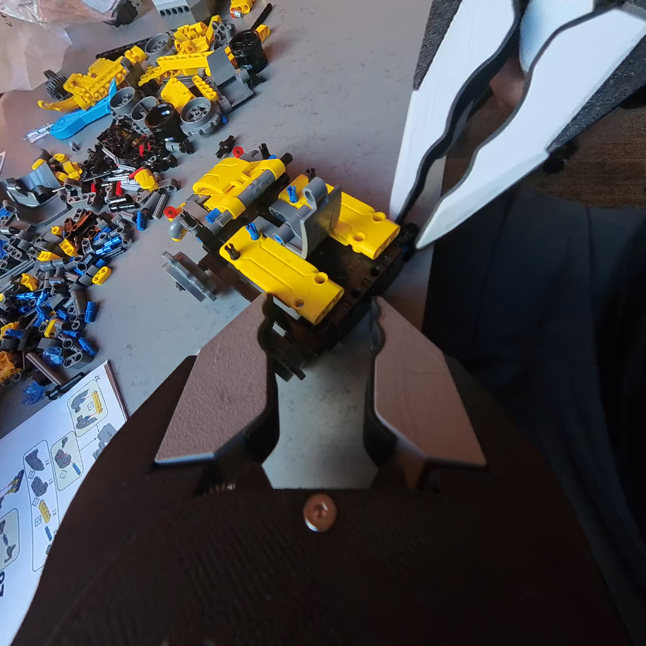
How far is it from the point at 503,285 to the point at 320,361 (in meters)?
0.196

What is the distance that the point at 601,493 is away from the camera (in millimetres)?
174

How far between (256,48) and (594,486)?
438 mm

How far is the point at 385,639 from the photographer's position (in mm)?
37

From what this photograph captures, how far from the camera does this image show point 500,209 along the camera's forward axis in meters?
0.275

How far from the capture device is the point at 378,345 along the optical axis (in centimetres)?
10.3

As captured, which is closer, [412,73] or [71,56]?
[412,73]

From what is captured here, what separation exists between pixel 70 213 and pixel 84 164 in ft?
0.169

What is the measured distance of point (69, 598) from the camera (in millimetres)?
43

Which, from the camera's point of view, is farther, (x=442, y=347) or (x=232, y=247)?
(x=442, y=347)

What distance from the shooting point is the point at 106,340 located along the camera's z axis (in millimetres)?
198

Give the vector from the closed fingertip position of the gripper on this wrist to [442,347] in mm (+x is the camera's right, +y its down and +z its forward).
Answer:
(125, 40, 130)

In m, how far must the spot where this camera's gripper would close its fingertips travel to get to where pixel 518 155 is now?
0.108

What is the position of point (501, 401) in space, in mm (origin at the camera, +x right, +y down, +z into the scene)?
(151, 67, 229)

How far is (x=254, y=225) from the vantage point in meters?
0.146

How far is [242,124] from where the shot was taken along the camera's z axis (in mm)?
244

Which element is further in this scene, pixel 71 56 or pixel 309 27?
pixel 71 56

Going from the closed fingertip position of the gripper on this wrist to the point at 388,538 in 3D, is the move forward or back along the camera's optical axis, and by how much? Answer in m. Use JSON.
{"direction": "back", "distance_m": 0.106}

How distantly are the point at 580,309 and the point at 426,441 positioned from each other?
228mm

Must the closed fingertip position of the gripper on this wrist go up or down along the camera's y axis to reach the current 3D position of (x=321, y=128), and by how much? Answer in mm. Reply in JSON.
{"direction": "up", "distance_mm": 144}

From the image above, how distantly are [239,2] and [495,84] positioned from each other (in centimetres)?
32.6

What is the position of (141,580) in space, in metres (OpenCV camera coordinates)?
(-0.028, 0.040, 0.042)

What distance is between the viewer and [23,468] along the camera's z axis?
0.578ft

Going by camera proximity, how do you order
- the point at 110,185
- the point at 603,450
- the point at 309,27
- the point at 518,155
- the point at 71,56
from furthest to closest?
1. the point at 71,56
2. the point at 309,27
3. the point at 110,185
4. the point at 603,450
5. the point at 518,155

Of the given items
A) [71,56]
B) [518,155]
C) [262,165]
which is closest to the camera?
[518,155]

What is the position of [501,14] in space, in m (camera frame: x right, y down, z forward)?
(0.071, -0.123, 0.108)

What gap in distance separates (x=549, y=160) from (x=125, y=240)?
1.208m
